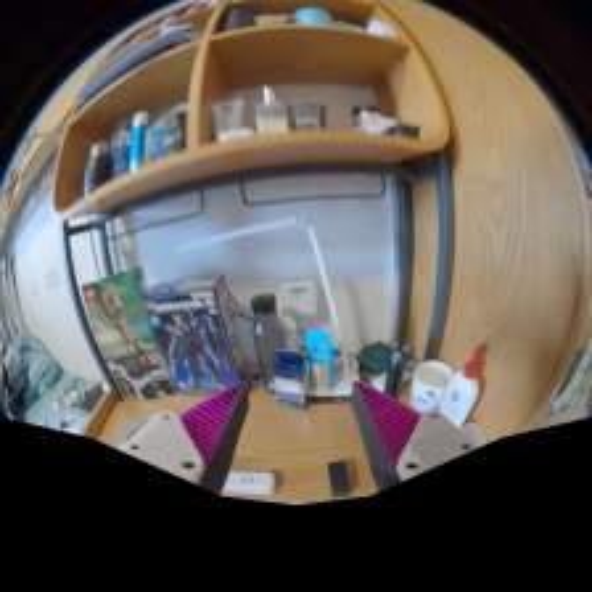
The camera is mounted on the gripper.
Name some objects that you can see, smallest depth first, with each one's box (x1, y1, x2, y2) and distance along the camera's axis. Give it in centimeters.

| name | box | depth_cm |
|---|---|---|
| small black box | [328, 460, 352, 497] | 27.3 |
| white power strip | [222, 470, 275, 494] | 28.9 |
| wooden shelf | [58, 130, 426, 219] | 30.5 |
| white glue bottle | [439, 346, 486, 428] | 30.8 |
| white mug | [410, 359, 452, 412] | 41.7 |
| robot model kit box | [145, 278, 246, 396] | 45.4 |
| robot model kit box | [82, 270, 174, 399] | 45.7 |
| blue small box | [304, 330, 336, 391] | 47.4 |
| blue small box | [275, 349, 307, 410] | 48.1 |
| dark water bottle | [251, 293, 285, 391] | 49.7 |
| white desk lamp | [174, 214, 359, 396] | 54.9 |

